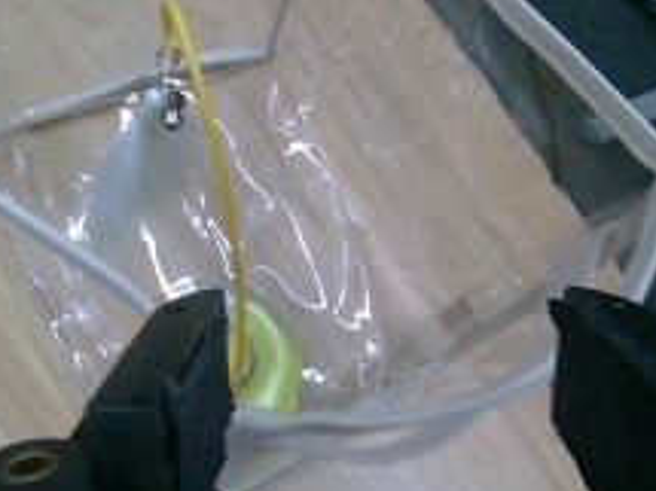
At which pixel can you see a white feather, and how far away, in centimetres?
x=135, y=166, 39 cm

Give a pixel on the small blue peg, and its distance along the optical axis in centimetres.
The camera can't see the small blue peg from here.

